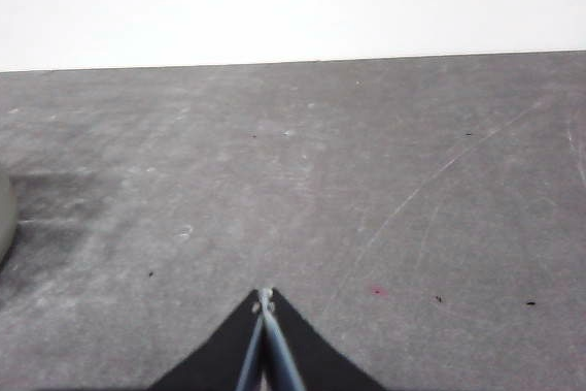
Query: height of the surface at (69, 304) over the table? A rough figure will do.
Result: roughly 0 centimeters
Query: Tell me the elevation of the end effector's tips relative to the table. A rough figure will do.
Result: roughly 12 centimeters
